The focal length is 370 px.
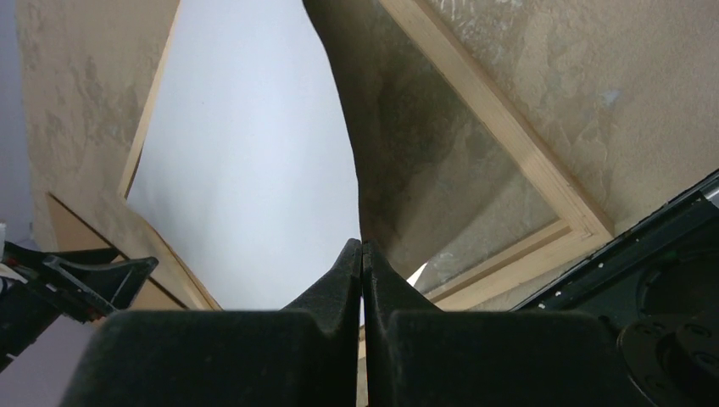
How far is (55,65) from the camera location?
0.48 m

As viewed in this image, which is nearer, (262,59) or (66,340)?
(262,59)

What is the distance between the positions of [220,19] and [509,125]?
248 millimetres

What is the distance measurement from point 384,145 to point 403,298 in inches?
7.70

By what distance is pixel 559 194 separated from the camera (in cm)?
20.1

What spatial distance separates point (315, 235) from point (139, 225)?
325 mm

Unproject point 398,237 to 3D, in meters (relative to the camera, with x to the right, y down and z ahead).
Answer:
(0.025, 0.022, 0.291)

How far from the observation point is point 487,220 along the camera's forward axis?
24.8 centimetres

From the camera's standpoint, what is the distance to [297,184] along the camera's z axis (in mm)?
317

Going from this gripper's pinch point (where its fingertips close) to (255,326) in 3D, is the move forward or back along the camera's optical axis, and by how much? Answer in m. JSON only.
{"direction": "back", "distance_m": 0.116}

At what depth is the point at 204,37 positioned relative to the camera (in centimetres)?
31.7

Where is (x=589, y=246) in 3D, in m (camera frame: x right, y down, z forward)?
(0.123, 0.020, 0.201)

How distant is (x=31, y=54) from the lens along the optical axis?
500 millimetres

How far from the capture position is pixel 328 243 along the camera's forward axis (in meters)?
0.32

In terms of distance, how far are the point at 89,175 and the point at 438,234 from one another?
534mm

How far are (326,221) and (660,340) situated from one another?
0.23 metres

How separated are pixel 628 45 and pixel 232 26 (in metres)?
0.27

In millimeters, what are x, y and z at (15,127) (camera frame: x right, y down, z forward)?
(-595, -139, 617)

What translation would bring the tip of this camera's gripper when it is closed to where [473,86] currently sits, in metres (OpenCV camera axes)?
(0.061, -0.084, 0.055)

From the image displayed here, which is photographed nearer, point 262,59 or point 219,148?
point 262,59

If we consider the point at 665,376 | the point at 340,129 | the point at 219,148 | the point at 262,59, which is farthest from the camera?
the point at 219,148

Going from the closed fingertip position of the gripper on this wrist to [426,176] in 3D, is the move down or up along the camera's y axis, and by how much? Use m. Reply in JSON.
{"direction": "up", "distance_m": 0.038}

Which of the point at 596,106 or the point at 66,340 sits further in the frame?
the point at 66,340

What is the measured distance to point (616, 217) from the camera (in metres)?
0.21

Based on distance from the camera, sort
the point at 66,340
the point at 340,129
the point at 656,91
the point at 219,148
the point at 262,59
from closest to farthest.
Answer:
1. the point at 656,91
2. the point at 340,129
3. the point at 262,59
4. the point at 219,148
5. the point at 66,340

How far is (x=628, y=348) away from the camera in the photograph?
0.12m

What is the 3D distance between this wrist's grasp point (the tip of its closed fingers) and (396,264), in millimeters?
156
